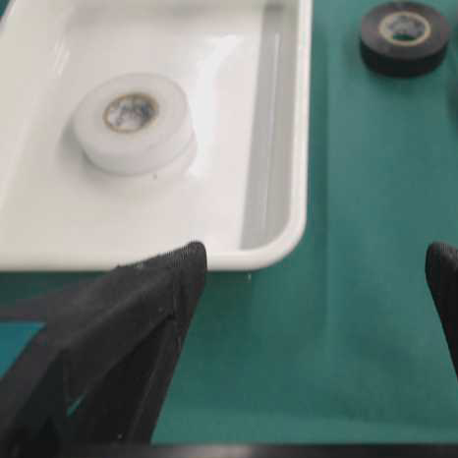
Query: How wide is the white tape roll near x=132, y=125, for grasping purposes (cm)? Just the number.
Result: 7.3
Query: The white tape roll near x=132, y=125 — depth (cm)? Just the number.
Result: 42.8
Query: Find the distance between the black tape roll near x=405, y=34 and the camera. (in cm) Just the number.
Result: 47.3
